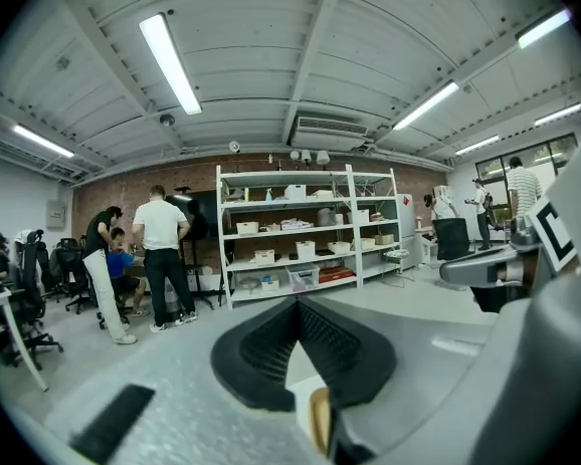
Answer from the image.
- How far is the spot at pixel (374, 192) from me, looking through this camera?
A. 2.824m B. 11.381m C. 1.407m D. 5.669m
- A
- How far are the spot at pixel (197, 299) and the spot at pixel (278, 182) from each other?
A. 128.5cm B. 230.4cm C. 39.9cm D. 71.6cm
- B
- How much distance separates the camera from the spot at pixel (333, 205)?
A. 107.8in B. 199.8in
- A
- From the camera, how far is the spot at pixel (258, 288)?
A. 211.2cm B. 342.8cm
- A
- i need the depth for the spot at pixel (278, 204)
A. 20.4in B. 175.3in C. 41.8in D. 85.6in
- D
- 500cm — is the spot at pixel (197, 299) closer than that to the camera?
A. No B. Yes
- B
